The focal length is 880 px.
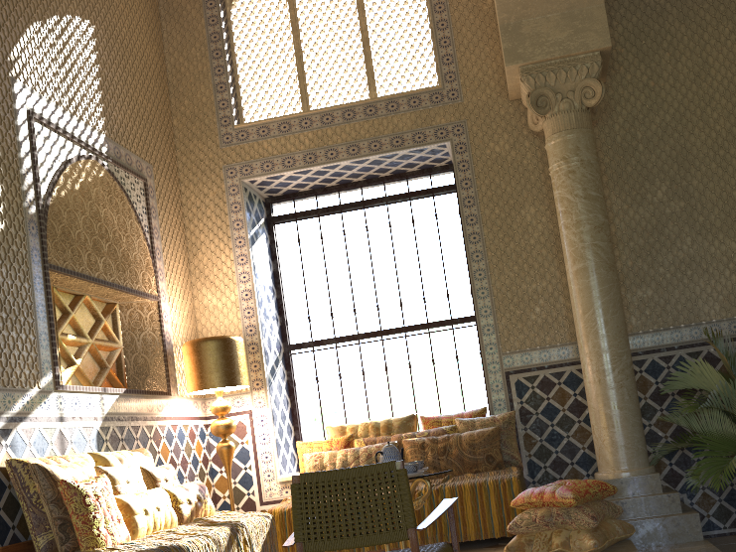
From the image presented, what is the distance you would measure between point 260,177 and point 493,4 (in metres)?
3.75

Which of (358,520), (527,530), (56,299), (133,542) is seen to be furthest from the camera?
(56,299)

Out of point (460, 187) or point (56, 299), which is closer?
point (56, 299)

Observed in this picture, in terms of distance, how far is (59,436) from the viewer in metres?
8.05

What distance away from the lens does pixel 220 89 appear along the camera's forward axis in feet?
39.9

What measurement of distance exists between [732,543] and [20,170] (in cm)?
829

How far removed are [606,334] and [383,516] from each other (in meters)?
5.89

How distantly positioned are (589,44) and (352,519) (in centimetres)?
727

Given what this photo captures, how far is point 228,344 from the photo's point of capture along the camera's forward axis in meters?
10.5

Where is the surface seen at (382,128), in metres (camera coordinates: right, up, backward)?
(0.20, 1.91, -11.62)

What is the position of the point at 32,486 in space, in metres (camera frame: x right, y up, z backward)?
(-2.70, -1.70, -7.14)

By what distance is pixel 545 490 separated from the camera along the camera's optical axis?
327 inches

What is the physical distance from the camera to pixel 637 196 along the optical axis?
35.5 feet

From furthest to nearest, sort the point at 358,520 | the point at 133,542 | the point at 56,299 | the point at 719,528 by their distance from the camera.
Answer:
the point at 719,528
the point at 56,299
the point at 133,542
the point at 358,520

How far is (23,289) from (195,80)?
5.14 metres

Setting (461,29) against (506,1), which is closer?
(506,1)

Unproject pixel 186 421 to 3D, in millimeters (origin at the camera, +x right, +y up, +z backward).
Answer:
(-2225, -1787, -10818)

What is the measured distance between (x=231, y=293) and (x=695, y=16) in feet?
22.4

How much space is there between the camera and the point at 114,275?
969 centimetres

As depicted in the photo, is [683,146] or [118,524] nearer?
[118,524]

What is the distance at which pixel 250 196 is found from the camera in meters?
12.2

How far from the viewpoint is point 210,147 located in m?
12.1

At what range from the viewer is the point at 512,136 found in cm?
1124
